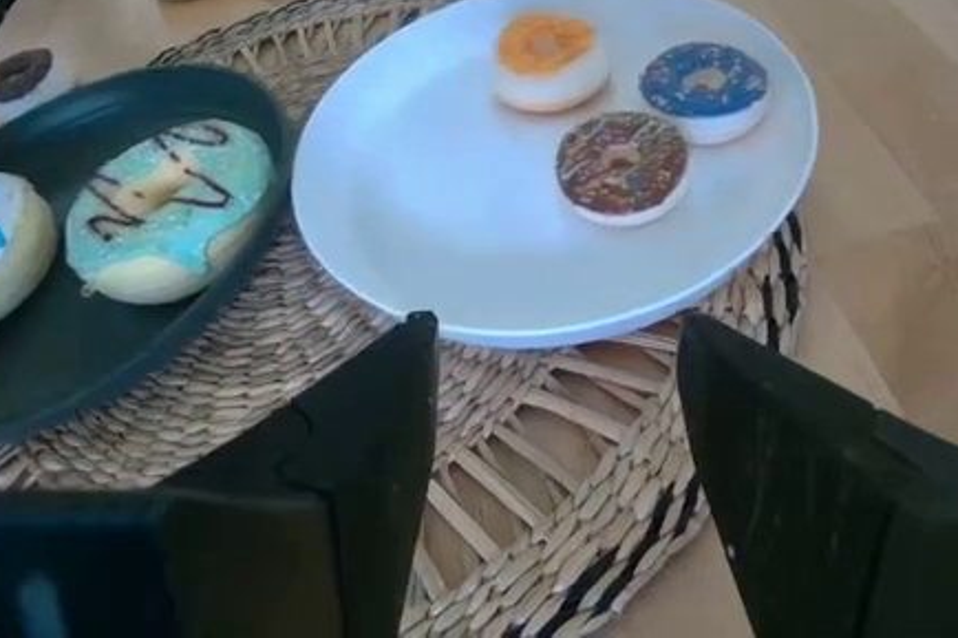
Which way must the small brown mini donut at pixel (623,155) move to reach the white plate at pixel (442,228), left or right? left
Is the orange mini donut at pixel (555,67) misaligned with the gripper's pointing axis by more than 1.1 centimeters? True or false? true
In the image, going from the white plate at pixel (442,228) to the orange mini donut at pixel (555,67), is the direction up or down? up
